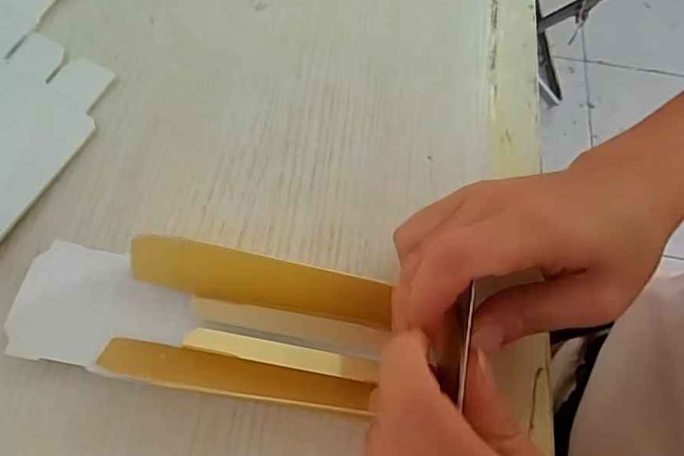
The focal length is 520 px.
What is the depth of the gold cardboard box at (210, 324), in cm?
21.5
